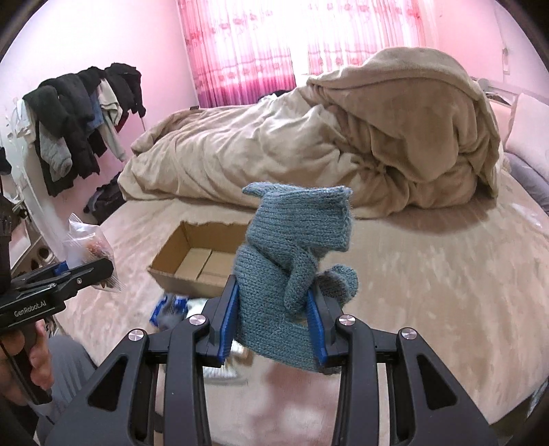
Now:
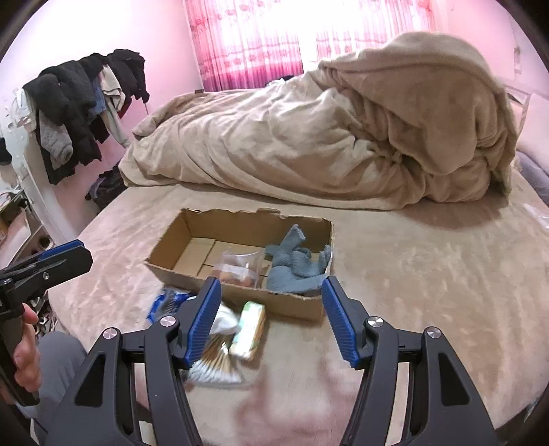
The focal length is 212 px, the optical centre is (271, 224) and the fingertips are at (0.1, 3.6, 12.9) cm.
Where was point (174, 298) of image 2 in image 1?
[174, 303]
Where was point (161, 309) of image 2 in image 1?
[162, 313]
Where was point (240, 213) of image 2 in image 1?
[234, 225]
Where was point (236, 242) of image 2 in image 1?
[231, 252]
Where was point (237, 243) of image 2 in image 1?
[232, 253]
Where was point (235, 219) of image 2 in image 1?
[229, 231]
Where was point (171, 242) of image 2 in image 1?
[171, 252]
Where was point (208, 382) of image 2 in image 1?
[207, 377]
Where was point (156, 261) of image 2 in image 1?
[159, 268]
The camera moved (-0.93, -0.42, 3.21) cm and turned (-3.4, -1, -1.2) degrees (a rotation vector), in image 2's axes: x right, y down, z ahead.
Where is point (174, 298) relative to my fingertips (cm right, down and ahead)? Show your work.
Match in image 1: (174, 303)
Lens distortion: too large to triangulate
Estimated depth ≈ 23.8 cm
Right of the camera ≈ -12.4 cm
Down from the camera ≈ 9.4 cm
From the fingertips = (right, down, depth) − fingertips = (-12.4, 9.4, 23.8) − (0.1, 3.6, 12.9) = (-12.5, 5.8, 10.9) cm
Between the fingers? no
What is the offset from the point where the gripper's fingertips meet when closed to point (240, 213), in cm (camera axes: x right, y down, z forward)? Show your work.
Match in image 1: (234, 225)
Lens distortion: small
Without the rotation = (234, 225) rotated by (3.4, 1, 1.2) degrees = (238, 212)
Disparity in x = 238 − 240 = -2 px, too small to triangulate
Estimated depth ≈ 32.0 cm
Right of the camera = (x − centre x) × depth ÷ focal length = (240 − 271) × 32.0 ÷ 212 = -4.7 cm
Down from the camera = (y − centre y) × depth ÷ focal length = (213 − 224) × 32.0 ÷ 212 = -1.7 cm
From the fingertips = (right, down, depth) − fingertips = (-4.7, -1.7, 32.0) − (0.1, 3.6, 12.9) = (-4.8, -5.3, 19.1) cm
Between the fingers? no
